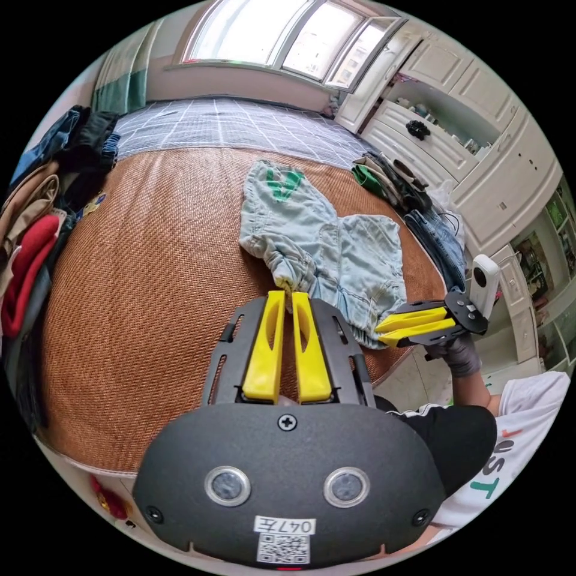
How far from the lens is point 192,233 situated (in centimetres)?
62.3

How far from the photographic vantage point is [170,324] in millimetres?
466

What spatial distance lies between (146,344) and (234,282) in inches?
15.19

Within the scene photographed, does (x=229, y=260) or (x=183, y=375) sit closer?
(x=183, y=375)

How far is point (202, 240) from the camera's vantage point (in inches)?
24.82

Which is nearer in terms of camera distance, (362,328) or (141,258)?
(141,258)

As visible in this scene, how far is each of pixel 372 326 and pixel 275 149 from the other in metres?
1.72

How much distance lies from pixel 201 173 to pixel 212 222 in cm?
48.0

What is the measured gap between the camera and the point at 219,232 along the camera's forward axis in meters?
0.68

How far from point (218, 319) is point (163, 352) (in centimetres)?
21.6

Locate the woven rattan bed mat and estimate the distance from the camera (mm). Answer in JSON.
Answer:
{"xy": [150, 270], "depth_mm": 497}

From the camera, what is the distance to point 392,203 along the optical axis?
5.381 ft

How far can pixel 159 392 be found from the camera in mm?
368

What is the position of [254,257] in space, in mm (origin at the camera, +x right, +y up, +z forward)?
(-155, 156, 692)

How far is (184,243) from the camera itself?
23.37 inches

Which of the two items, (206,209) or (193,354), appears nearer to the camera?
(193,354)

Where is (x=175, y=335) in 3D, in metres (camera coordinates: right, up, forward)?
(-0.375, -0.130, 0.462)

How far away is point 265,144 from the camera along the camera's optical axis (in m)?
1.26
